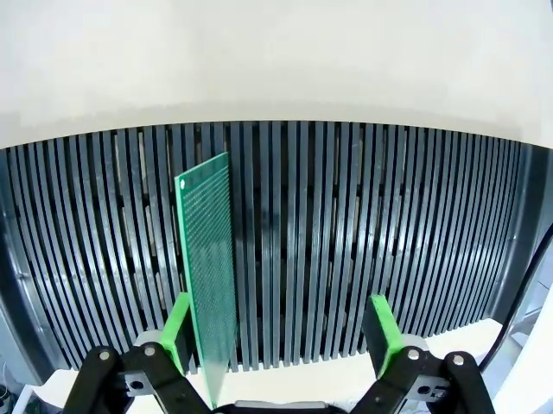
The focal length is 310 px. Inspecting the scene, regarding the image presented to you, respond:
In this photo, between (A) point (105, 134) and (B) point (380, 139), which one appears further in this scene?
(B) point (380, 139)

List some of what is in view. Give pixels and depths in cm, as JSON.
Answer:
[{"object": "ribbed rack", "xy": [346, 234], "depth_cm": 19.5}]

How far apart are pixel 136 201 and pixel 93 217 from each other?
0.030 meters

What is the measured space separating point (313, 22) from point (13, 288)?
26.9cm

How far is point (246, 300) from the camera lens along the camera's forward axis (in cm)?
19.9

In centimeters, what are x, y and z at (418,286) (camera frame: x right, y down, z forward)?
(11.2, 5.5, 22.0)

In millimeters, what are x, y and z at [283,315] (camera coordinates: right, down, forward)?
(6, 70, 211)

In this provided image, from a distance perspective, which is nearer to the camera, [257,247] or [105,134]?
[105,134]

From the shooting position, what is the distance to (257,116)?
183 mm

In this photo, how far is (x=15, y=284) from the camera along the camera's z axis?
0.517 feet

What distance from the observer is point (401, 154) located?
0.183 meters

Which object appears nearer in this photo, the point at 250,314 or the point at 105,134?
the point at 105,134

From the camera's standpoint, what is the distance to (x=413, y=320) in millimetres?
233

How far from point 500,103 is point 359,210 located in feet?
0.575

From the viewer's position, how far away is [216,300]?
5.87 inches

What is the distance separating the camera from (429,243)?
212mm

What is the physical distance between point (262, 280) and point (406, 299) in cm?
11.6

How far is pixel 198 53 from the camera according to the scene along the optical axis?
6.49 inches
